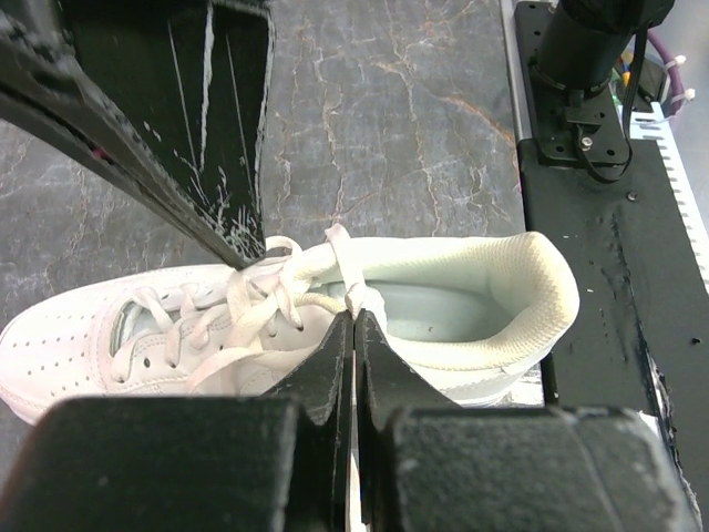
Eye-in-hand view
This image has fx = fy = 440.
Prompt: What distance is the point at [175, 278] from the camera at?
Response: About 0.226m.

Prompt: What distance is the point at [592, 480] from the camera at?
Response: About 0.030m.

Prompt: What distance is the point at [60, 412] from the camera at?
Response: About 0.034m.

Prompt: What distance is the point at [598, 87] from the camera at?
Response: About 0.355m.

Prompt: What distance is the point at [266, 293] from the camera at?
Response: About 0.169m.

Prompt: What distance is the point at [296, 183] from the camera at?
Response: About 0.326m.

